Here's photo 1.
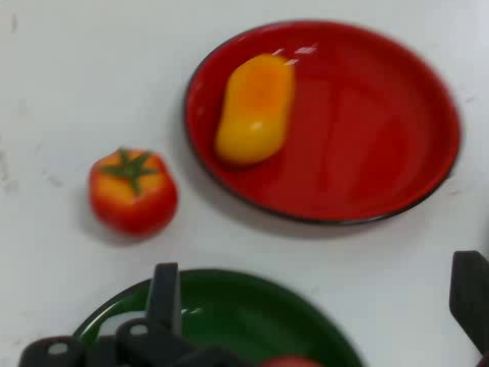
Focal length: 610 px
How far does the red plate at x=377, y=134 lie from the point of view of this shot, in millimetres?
558
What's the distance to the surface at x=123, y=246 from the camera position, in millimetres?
487
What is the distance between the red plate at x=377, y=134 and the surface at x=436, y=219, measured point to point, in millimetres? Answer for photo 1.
95
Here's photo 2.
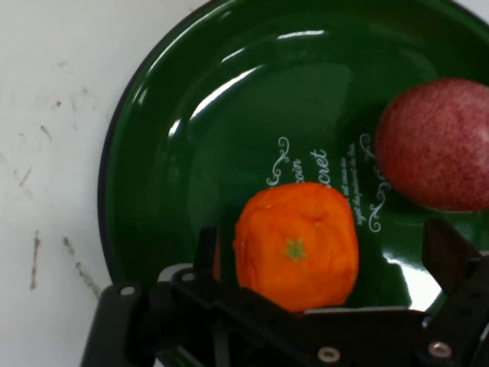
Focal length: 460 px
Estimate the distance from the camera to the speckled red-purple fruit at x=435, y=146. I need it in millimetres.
187
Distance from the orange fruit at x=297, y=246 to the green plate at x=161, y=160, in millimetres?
92
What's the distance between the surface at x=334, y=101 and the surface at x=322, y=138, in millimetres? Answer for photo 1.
49
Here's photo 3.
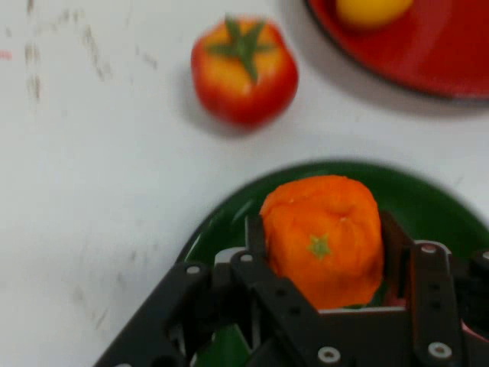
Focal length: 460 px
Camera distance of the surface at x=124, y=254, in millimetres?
313
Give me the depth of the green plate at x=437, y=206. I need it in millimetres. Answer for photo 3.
280
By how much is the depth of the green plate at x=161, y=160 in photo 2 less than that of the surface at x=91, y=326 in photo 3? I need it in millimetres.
66
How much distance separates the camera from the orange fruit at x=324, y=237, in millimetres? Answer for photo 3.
167
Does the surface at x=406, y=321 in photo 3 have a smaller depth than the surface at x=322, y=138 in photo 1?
yes
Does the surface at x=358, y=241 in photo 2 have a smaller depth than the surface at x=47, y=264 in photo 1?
yes
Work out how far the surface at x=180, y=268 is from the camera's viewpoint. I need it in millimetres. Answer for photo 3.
141
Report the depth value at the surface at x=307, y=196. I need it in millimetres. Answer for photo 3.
185
